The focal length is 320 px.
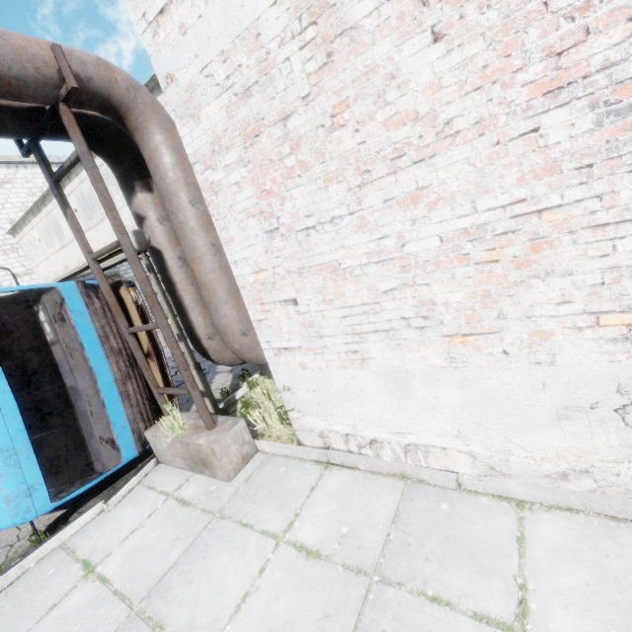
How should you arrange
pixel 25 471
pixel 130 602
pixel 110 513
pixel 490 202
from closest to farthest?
pixel 490 202
pixel 130 602
pixel 25 471
pixel 110 513

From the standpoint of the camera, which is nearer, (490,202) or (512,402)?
(490,202)

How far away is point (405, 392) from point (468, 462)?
90 cm

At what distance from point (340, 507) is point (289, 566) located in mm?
699

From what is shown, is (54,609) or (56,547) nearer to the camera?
(54,609)

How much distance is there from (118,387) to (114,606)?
2.80m

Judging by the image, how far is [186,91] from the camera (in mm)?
3133

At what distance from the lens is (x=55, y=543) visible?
399 centimetres

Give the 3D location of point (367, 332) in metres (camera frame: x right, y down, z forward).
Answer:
(0.51, 0.16, 3.12)

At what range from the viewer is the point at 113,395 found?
484 centimetres

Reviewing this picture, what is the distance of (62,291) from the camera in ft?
15.1

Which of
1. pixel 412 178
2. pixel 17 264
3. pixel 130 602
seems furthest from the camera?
pixel 17 264

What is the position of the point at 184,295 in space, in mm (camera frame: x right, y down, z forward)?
(-2120, -326, 5082)

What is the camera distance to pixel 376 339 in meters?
3.10

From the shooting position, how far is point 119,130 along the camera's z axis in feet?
14.7

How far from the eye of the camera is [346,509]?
126 inches

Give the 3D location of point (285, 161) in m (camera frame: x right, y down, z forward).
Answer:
(-0.27, -1.41, 2.88)

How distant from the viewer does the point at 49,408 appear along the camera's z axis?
5.31m

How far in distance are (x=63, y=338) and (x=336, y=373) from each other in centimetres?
399

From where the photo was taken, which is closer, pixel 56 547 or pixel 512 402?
pixel 512 402

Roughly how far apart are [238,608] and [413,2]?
4647mm

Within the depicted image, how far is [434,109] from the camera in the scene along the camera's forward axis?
2.17 m

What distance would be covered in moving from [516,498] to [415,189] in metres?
2.76
